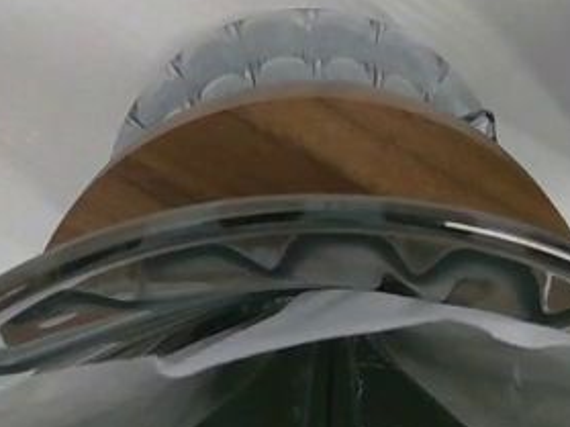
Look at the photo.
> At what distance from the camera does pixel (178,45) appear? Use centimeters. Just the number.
22.5
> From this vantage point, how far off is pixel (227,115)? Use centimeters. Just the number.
12.8
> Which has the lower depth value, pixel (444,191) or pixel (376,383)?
pixel (376,383)
